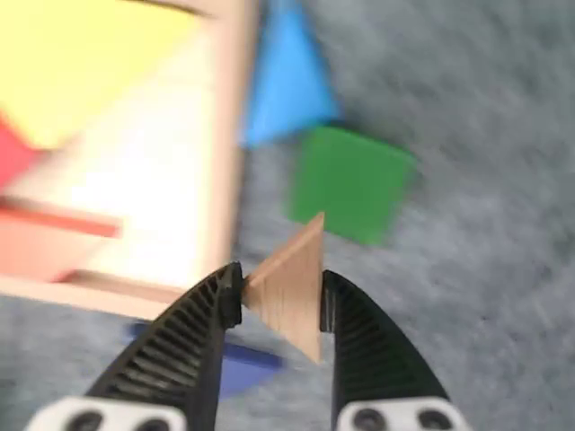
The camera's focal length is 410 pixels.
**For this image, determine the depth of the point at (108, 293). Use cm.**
15.8 centimetres

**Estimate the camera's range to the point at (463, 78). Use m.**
0.128 metres

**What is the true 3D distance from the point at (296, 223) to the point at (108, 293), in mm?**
78 millimetres

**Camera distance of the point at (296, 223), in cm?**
15.2 centimetres

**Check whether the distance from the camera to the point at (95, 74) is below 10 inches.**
yes

